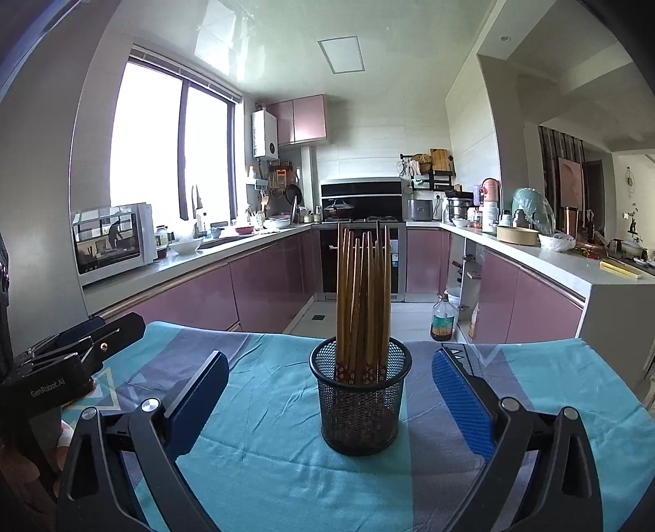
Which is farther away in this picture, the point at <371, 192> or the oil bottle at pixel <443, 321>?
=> The point at <371, 192>, I'd say.
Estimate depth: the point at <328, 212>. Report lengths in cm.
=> Looks like 252.6 cm.
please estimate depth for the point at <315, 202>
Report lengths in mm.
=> Depth: 2847 mm.
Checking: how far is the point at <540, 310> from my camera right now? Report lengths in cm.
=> That's 60.0 cm.
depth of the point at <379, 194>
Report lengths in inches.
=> The point at <379, 194> sits about 102.4 in away.
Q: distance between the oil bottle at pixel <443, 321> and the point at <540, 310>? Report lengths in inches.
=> It's about 42.5 in.
